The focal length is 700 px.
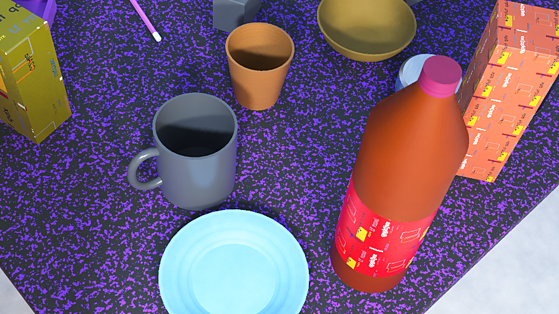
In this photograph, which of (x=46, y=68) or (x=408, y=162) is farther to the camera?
(x=46, y=68)

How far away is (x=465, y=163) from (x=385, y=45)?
22.5 cm

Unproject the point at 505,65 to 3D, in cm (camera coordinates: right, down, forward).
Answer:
(22.6, -9.2, 70.1)

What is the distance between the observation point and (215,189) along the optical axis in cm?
77.9

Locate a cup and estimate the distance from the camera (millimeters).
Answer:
(259, 56), 901 millimeters

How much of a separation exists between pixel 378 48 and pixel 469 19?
16.0 centimetres

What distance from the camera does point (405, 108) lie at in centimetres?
55.8

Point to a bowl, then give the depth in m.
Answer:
(367, 27), 0.992 m

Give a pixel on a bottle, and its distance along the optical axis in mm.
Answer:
[400,178], 583 mm

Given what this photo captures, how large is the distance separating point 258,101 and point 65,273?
0.309m

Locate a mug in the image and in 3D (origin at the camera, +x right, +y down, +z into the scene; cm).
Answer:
(191,137), at (-10.4, -2.3, 83.3)

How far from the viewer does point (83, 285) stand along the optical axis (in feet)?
2.432

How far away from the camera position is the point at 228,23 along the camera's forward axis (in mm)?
956

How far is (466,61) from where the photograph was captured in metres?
0.974

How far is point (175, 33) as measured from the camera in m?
0.963

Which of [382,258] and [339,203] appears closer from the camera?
[382,258]

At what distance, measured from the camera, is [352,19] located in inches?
39.20

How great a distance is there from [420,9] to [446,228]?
36.8cm

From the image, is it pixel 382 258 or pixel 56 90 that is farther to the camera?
pixel 56 90

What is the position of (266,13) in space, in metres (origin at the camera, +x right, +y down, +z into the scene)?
(-0.018, -0.205, 0.999)

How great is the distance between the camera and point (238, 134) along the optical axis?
871 millimetres
